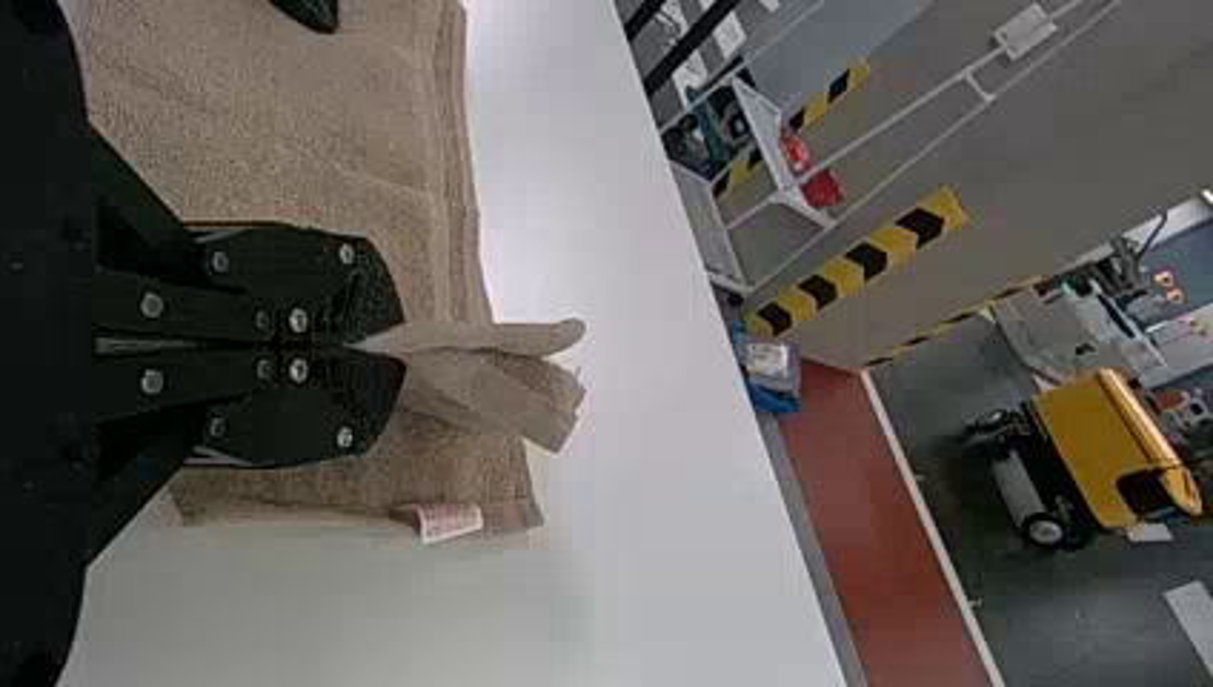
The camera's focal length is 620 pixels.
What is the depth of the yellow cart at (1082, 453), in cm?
296.3
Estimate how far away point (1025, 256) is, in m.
2.140
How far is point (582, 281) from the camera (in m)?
0.404
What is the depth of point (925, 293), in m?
2.235
